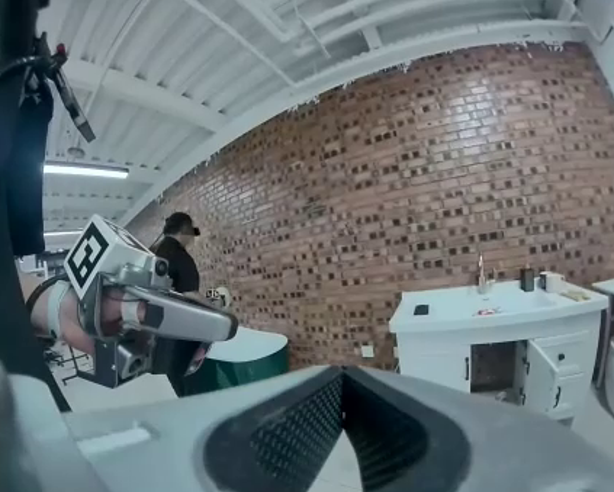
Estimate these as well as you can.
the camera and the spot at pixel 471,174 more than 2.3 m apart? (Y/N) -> N.
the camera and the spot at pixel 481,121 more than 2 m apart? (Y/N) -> N.
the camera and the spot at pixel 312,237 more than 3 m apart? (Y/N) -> N.
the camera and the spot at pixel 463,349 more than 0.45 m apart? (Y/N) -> Y.
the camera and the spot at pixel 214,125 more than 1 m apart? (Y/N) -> Y.
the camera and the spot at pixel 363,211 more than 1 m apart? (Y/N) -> Y.
